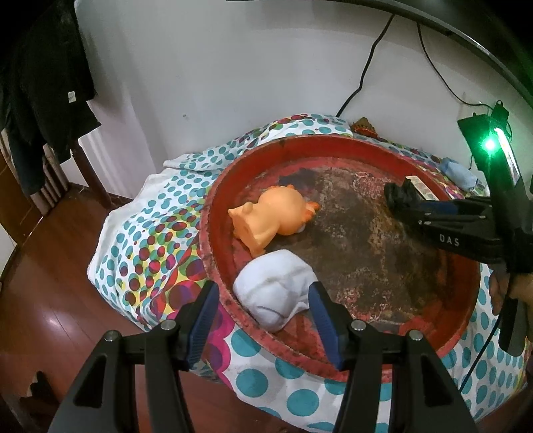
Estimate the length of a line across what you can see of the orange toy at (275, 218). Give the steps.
Physical size ≈ 4.5 cm
Endpoints: (260, 195), (286, 235)
Size in pixels = √((286 − 260)² + (235 − 195)²) = 48 px
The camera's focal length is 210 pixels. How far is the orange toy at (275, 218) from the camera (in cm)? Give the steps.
Distance = focal length × physical size / size in pixels = 210 × 4.5 / 48 = 19.7 cm
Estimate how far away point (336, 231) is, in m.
0.214
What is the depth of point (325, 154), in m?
0.305
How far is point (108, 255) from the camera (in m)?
0.345
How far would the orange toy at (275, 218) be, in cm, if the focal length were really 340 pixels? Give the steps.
Distance = focal length × physical size / size in pixels = 340 × 4.5 / 48 = 31.9 cm
